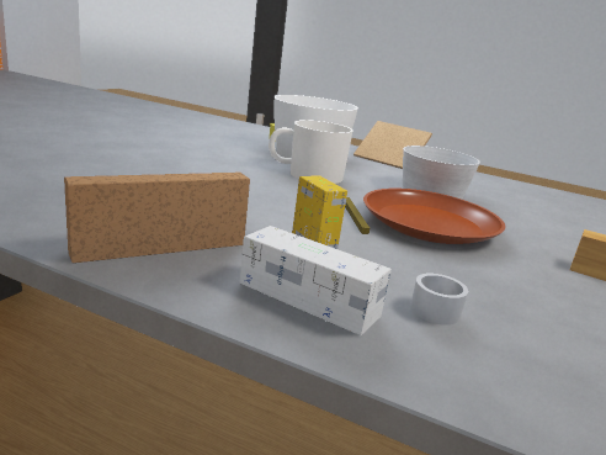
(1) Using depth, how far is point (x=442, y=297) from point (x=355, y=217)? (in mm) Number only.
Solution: 247
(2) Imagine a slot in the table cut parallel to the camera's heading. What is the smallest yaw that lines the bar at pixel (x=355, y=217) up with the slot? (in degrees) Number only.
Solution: 10
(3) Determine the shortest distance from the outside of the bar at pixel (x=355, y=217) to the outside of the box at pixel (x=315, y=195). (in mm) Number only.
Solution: 78
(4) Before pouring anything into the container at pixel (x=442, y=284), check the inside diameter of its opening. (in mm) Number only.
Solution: 38
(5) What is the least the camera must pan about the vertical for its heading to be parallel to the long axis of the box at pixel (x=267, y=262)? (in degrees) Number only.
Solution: 61
